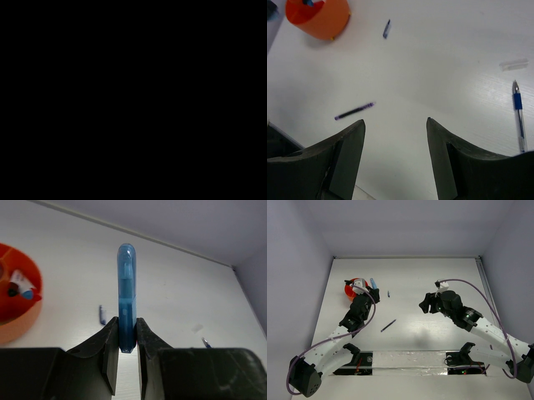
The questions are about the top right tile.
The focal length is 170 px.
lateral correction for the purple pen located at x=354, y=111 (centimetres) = left: 10.9
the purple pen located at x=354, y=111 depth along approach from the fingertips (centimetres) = 16.2
